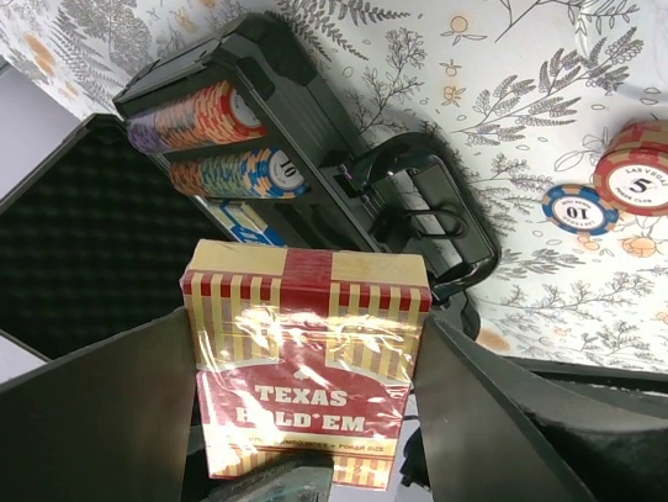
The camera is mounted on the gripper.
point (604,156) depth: 22 centimetres.
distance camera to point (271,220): 41 centimetres.
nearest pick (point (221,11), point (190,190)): Point (221,11).
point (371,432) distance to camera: 15 centimetres.
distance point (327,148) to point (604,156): 15 centimetres.
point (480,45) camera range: 23 centimetres.
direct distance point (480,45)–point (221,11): 18 centimetres.
